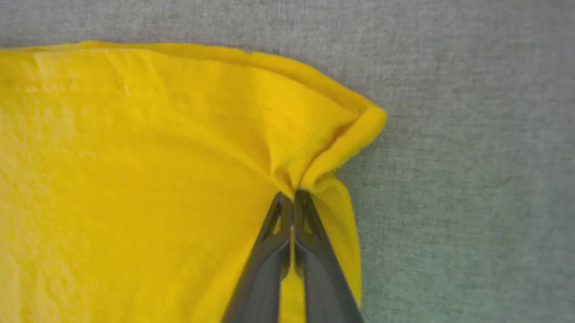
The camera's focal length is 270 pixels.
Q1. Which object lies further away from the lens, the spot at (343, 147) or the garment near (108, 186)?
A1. The garment near (108, 186).

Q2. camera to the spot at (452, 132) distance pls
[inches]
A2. 3.9 in.

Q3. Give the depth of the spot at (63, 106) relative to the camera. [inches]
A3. 4.8 in.

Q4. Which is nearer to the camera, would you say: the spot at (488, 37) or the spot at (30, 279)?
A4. The spot at (488, 37).

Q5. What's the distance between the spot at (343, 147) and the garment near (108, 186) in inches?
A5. 4.1 in.

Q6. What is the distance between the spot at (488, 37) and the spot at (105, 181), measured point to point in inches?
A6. 6.5 in.

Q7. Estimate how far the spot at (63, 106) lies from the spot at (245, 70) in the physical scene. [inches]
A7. 3.4 in.

